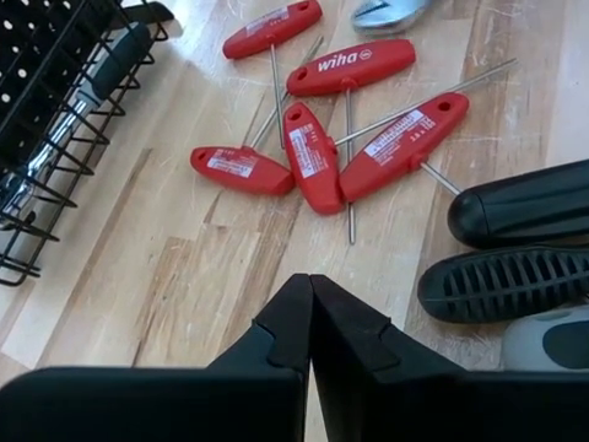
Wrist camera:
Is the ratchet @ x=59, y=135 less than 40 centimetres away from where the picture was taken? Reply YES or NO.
YES
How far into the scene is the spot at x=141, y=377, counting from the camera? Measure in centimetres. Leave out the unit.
3.4
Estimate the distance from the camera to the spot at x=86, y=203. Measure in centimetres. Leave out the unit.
30.1
